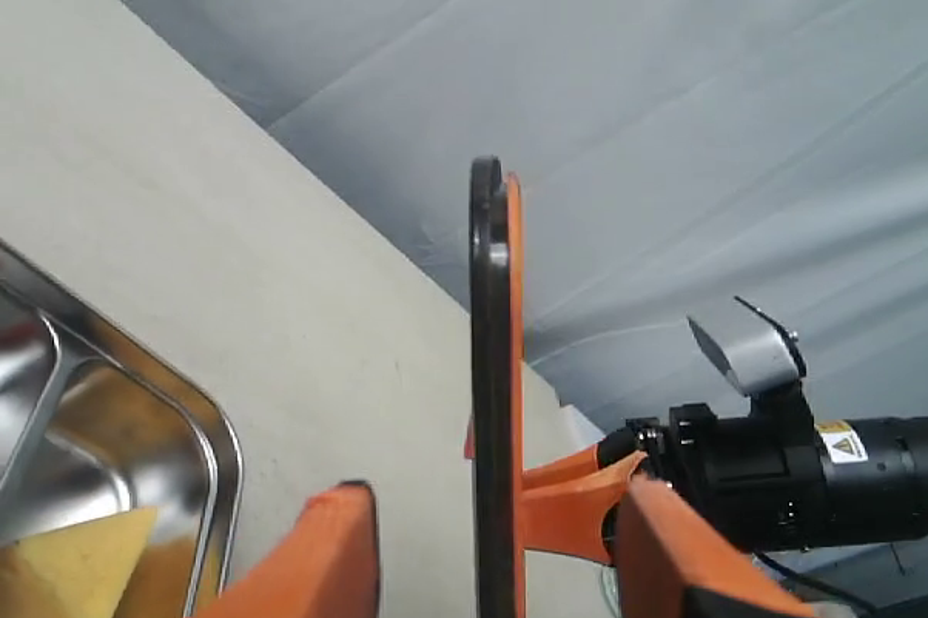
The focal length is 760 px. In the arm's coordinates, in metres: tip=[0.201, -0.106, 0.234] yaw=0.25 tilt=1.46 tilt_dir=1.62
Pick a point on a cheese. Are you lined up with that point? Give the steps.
Cheese: pixel (63, 577)
Going straight down, the gripper lands: left of the image
Offset right in the image ~ 0.048 m
Offset up in the image ~ 0.108 m
Image right, in the arm's axes = (cos(yaw), sin(yaw)) = (cos(0.25), sin(0.25)) = (0.969, 0.247)
Image up, in the arm's axes = (-sin(yaw), cos(yaw)) = (-0.247, 0.969)
Move = offset right * image right + offset up * image up = 0.048 * (0.969, 0.247) + 0.108 * (-0.247, 0.969) = (0.020, 0.117) m
Goal = tip + move = (0.201, -0.106) + (0.020, 0.117) = (0.221, 0.011) m
Length of the move = sqrt(0.020**2 + 0.117**2) = 0.119 m
Lined up (within 0.02 m)? 0.119 >= 0.02, so no
